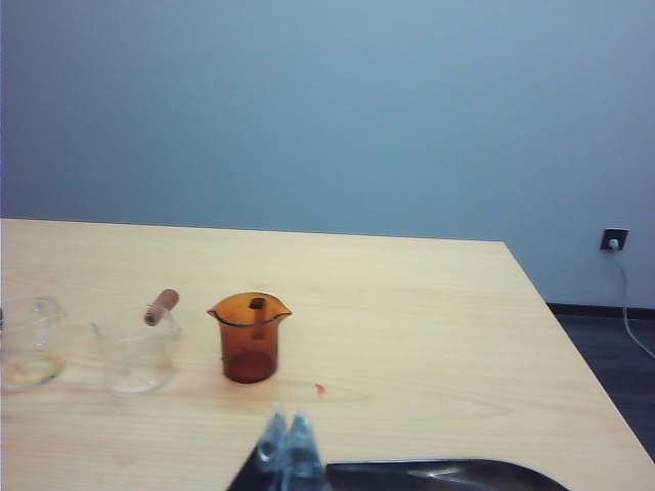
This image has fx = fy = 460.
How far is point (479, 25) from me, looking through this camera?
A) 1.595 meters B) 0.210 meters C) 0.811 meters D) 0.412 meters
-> A)
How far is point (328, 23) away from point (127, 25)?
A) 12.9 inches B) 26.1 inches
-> B)
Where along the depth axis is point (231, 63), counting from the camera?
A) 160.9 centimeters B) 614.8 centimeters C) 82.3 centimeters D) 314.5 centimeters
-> A)
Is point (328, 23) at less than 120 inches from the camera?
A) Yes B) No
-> A)
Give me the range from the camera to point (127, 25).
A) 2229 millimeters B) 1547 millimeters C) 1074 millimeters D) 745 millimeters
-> B)
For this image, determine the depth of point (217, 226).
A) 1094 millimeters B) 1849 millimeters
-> B)
